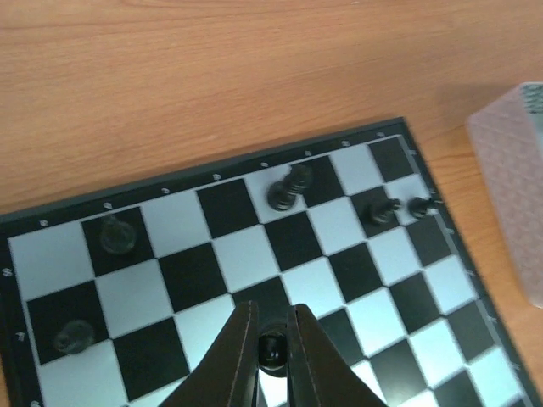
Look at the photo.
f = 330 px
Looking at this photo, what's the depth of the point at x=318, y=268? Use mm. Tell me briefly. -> 202 mm, roughly.
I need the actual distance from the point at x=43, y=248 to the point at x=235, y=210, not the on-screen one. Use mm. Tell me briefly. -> 102 mm
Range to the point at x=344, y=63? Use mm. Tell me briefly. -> It's 279 mm away.
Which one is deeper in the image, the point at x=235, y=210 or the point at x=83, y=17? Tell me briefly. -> The farther one is the point at x=83, y=17.
